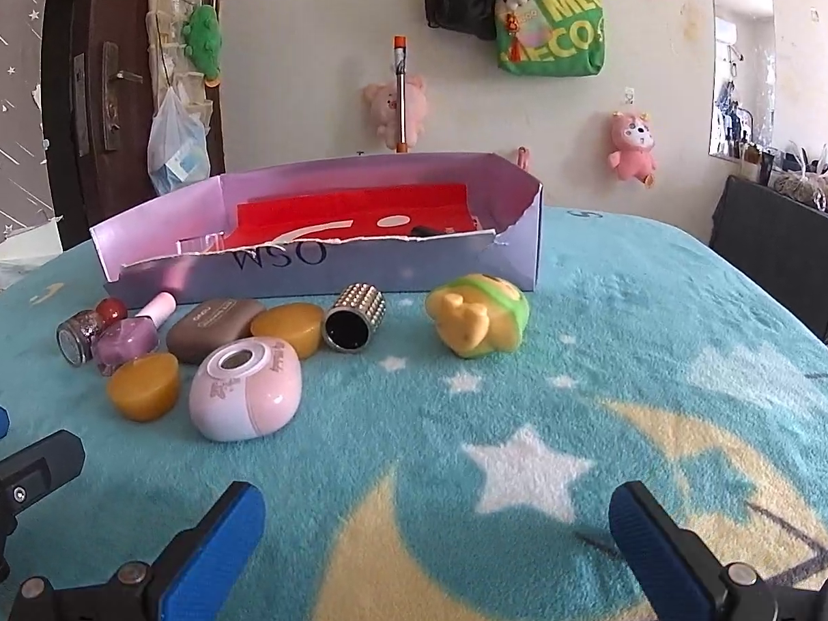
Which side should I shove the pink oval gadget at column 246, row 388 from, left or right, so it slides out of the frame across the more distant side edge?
left
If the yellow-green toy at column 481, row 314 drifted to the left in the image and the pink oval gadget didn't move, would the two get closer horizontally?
yes
